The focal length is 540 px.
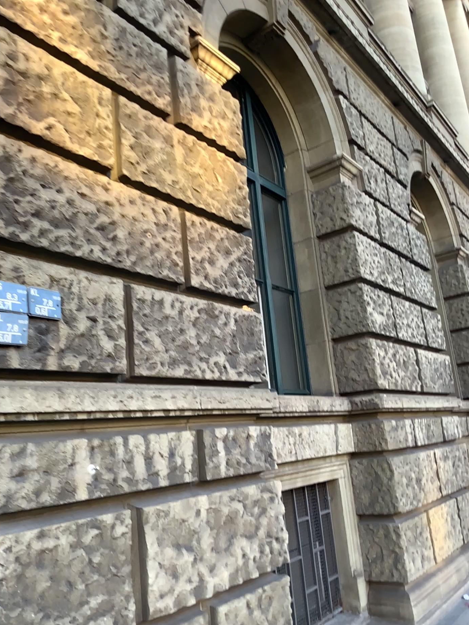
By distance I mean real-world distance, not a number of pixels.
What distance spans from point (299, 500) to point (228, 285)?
2018mm

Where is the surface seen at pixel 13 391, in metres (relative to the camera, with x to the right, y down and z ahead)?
(-0.81, 0.29, 1.97)

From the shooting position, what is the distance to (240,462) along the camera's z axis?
9.63 ft

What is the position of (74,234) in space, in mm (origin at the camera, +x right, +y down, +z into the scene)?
(-704, -341, 2348)

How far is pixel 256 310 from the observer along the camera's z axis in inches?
132

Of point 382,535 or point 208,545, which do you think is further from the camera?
point 382,535

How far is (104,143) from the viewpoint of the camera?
263 centimetres

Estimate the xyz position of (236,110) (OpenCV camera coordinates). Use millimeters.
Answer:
(9, -1389, 3681)

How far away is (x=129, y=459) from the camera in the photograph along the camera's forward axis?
2.33 metres

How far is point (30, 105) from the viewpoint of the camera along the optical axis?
2310 mm

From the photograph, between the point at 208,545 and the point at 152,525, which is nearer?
the point at 152,525

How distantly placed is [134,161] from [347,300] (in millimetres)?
2742

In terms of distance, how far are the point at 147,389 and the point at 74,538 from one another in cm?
71

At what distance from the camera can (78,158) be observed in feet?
8.12

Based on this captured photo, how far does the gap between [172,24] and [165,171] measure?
43.1 inches

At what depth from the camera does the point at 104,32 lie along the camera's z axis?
2.78 metres

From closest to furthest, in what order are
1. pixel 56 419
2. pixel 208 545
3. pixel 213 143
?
1. pixel 56 419
2. pixel 208 545
3. pixel 213 143

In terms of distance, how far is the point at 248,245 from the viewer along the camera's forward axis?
352 cm

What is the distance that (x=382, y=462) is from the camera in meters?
4.64

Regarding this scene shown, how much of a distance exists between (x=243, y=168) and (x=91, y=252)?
158 centimetres

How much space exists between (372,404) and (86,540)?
10.5ft

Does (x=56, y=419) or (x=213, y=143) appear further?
(x=213, y=143)

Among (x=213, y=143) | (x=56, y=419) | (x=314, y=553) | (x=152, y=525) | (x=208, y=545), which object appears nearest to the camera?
(x=56, y=419)
